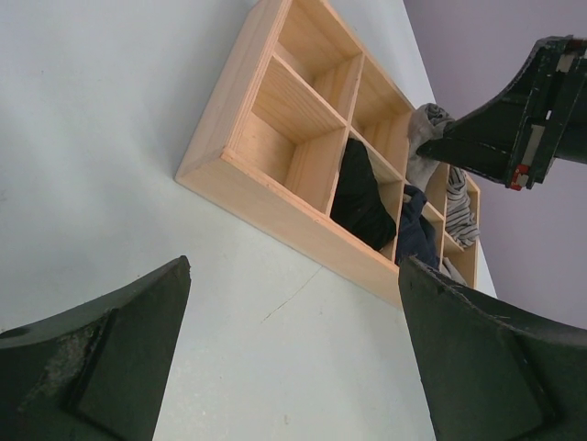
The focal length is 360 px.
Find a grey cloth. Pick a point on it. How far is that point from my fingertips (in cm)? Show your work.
Where the fingertips would meet: pixel (292, 266), depth ≈ 14.9 cm
Grey cloth: pixel (461, 227), depth ≈ 36.7 cm
Ahead = object depth - fingertip depth = 36.7 - 14.9 = 21.8 cm
Right of the fingertips ≈ 17.2 cm
Down from the fingertips ≈ -1.4 cm
Distance = √(ahead² + right² + down²) = √(21.8² + 17.2² + (-1.4)²) = 27.8 cm
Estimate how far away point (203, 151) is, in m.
0.195
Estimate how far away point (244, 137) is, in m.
0.247
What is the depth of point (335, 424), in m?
0.272
